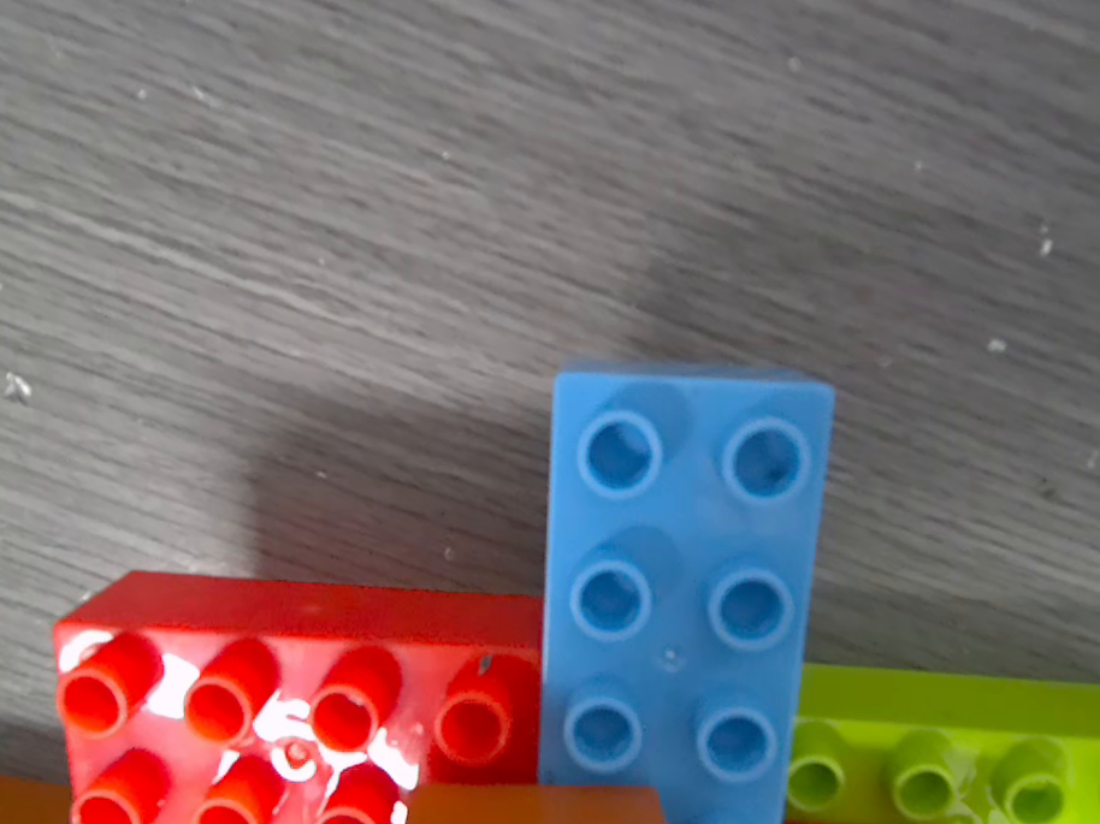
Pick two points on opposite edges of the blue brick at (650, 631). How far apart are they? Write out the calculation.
Real span ~ 3.1 cm
Edge pixels: (546, 625), (804, 640)
Span in pixels = sqrt((804 - 546)**2 + (640 - 625)**2) = 258 px
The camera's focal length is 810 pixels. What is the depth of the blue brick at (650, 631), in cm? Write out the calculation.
Distance from the camera = focal length * real span / span in pixels = 810 * 3.1 / 258 = 9.7 cm
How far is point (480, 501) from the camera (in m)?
0.136
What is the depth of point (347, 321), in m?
0.130
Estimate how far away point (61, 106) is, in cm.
12.5
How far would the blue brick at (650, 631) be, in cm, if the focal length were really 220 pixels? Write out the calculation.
Distance from the camera = focal length * real span / span in pixels = 220 * 3.1 / 258 = 2.6 cm
